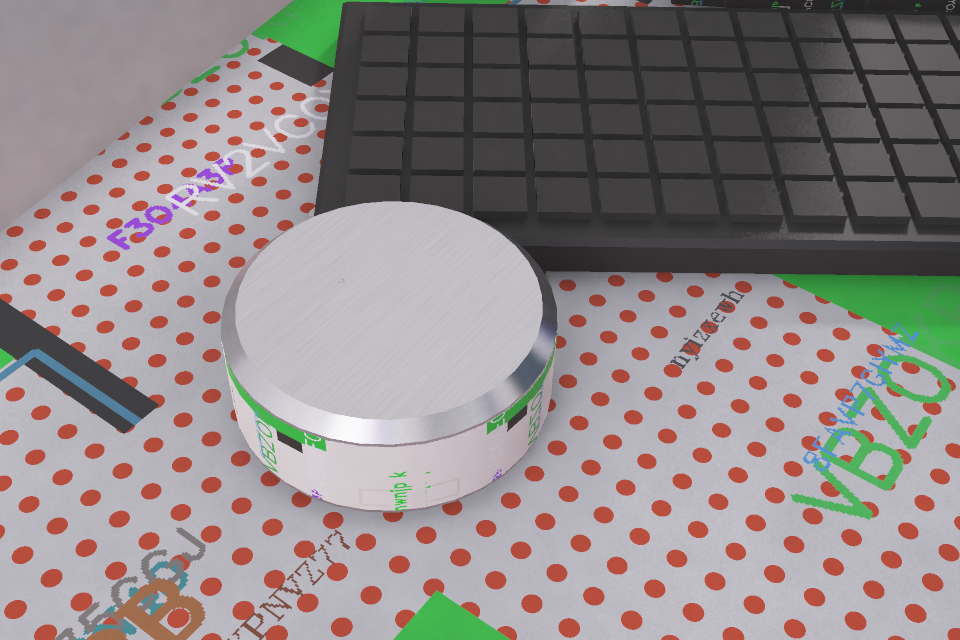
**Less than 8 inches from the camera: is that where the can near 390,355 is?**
no

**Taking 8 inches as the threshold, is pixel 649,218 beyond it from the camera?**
yes

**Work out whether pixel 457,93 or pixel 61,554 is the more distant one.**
pixel 457,93

